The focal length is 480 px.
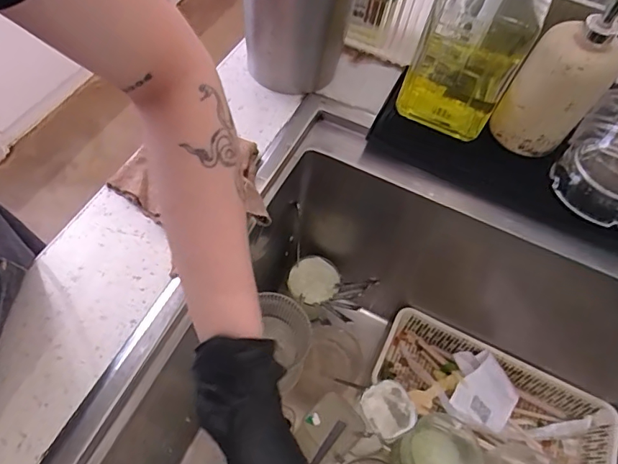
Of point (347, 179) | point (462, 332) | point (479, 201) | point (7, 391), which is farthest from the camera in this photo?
point (462, 332)

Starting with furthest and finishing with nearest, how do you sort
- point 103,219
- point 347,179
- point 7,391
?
point 347,179 > point 103,219 > point 7,391

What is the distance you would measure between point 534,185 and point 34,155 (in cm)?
141.9

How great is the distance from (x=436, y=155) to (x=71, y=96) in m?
1.353

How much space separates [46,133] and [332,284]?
1.219 meters

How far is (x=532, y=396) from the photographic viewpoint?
2.325 feet

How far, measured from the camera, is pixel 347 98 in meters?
0.583

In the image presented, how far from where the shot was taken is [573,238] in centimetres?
52.4

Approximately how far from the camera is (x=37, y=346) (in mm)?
384

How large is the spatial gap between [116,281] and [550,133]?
464mm

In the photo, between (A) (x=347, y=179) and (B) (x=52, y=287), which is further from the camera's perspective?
(A) (x=347, y=179)

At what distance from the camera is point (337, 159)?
55.2cm

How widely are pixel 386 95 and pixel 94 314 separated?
41.0 cm

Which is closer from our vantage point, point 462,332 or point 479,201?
point 479,201

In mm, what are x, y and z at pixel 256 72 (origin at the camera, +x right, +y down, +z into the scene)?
(-64, -195, 575)

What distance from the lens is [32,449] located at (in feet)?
1.138

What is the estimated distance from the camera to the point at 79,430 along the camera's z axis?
35.7 cm

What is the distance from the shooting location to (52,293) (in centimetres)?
41.0

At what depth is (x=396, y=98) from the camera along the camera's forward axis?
0.584 metres

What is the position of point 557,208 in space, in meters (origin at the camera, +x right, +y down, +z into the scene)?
(0.257, -0.026, 0.523)

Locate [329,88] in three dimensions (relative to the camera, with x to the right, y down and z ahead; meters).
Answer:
(0.025, -0.176, 0.587)

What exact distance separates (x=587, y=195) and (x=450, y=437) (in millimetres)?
327

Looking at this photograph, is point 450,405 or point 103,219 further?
point 450,405
